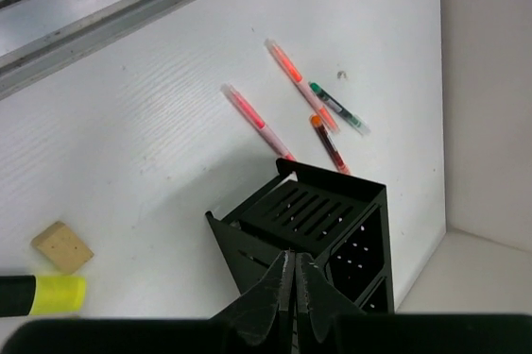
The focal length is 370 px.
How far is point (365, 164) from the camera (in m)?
0.540
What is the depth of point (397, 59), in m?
0.530
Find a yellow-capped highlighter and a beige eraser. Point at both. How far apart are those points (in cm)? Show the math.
Yellow-capped highlighter: pixel (20, 295), depth ~ 23.2 cm
Beige eraser: pixel (58, 243), depth ~ 24.5 cm
Difference across the image ~ 3.6 cm
Depth difference = 24.5 - 23.2 = 1.3 cm
Distance = sqrt(difference across the image**2 + depth difference**2) = sqrt(3.6**2 + 1.3**2) = 3.8 cm
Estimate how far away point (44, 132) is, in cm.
23.2
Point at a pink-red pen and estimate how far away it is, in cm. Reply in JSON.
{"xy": [234, 96], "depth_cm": 33.4}
